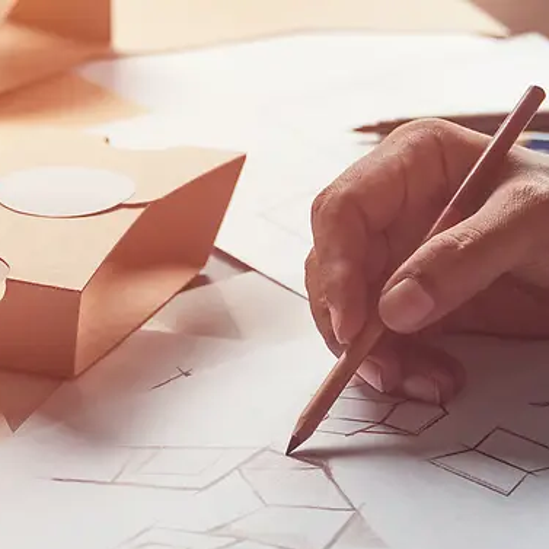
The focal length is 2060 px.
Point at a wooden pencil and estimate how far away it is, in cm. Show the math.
Pixel: (444, 222)
Edges: (287, 452), (540, 88)
Size in the image = sqrt((540 - 287)^2 + (452 - 88)^2) = 443 px
Actual size: about 14.0 cm
Distance from the camera = focal length * actual size / size in the image = 2060 * 14.0 / 443 = 65.1 cm
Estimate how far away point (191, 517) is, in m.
0.577
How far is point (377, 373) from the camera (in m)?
0.643
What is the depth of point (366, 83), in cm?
88.2
